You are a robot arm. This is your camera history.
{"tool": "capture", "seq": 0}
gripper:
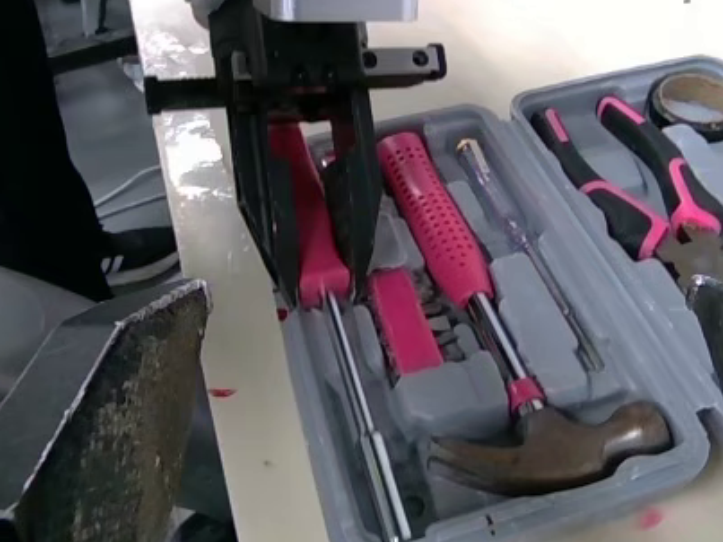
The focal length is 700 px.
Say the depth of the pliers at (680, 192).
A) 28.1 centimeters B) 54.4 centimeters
A) 28.1 centimeters
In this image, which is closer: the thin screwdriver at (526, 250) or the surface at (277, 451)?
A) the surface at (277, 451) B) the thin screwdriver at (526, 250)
A) the surface at (277, 451)
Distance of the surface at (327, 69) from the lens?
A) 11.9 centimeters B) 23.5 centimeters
B) 23.5 centimeters
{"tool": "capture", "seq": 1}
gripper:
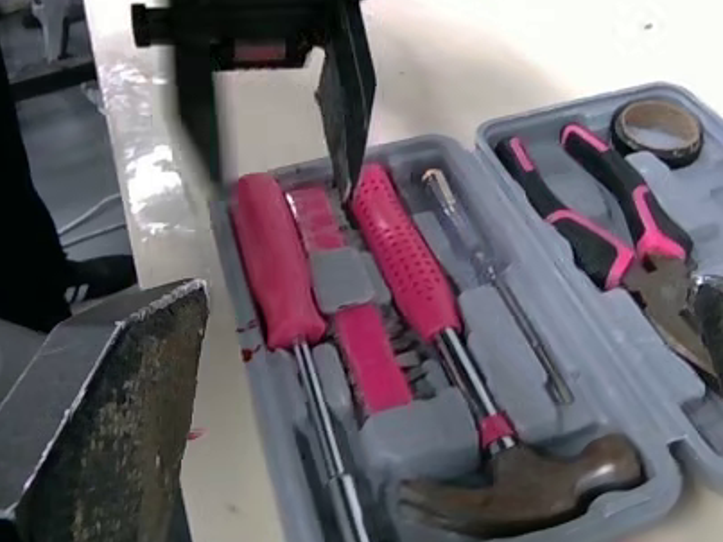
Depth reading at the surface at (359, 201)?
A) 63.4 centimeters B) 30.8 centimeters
B) 30.8 centimeters
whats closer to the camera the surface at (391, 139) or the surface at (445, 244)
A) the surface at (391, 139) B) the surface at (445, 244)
B) the surface at (445, 244)
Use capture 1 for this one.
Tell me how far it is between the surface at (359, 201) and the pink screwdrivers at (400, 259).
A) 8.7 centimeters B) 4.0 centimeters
B) 4.0 centimeters
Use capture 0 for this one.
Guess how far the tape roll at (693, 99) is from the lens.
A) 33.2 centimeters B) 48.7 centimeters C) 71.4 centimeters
A) 33.2 centimeters
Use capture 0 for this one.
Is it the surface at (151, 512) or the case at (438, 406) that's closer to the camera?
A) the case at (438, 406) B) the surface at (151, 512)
B) the surface at (151, 512)
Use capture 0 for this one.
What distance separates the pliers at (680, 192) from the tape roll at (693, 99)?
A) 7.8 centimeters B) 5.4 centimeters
A) 7.8 centimeters
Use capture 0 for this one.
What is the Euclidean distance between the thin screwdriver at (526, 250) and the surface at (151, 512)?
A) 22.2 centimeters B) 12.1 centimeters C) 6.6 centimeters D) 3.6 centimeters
A) 22.2 centimeters
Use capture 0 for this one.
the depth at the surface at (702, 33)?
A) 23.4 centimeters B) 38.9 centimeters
B) 38.9 centimeters
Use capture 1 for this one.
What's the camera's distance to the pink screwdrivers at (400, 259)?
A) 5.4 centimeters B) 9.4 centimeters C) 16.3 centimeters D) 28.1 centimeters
D) 28.1 centimeters
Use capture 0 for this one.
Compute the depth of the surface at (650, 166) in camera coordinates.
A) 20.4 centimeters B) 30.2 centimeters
B) 30.2 centimeters
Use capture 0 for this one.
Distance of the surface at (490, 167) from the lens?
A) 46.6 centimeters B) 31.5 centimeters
B) 31.5 centimeters
